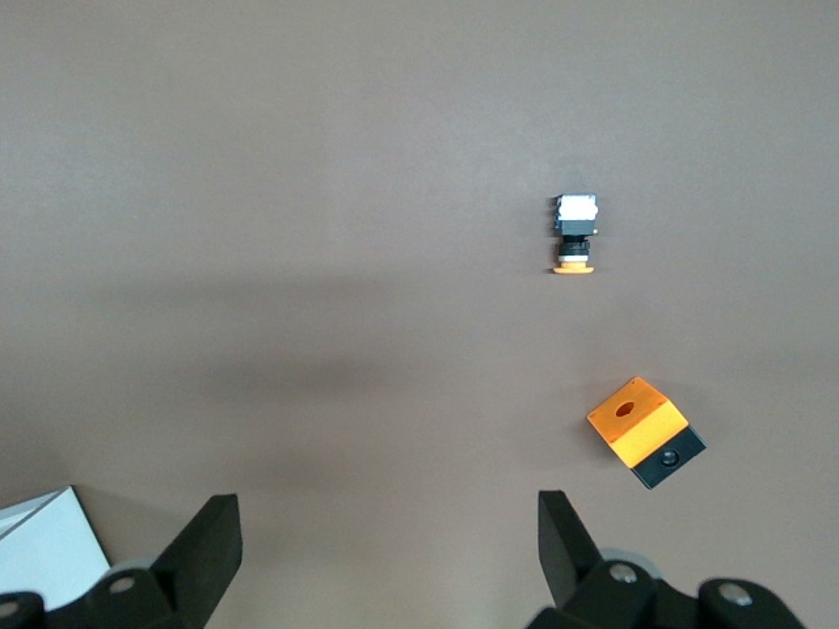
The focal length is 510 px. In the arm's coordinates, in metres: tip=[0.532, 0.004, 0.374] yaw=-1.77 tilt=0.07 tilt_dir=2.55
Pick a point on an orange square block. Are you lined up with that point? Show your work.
Orange square block: at (639, 421)
Going straight down, the gripper lands at: (418, 309)
Offset right in the picture ≈ 0.212 m
Offset up in the picture ≈ -0.102 m
Picture right, in the arm's axes = (cos(yaw), sin(yaw)) = (cos(-1.77), sin(-1.77)) = (-0.198, -0.980)
Picture up, in the arm's axes = (-sin(yaw), cos(yaw)) = (0.980, -0.198)
Move = offset right × picture right + offset up × picture up = 0.212 × (-0.198, -0.980) + (-0.102) × (0.980, -0.198) = (-0.142, -0.188) m
Goal = tip + move = (0.532, 0.004) + (-0.142, -0.188) = (0.390, -0.184) m
Length of the move = √((-0.142)² + (-0.188)²) = 0.236 m
Lined up (within 0.02 m)? 0.236 ≥ 0.02, so no
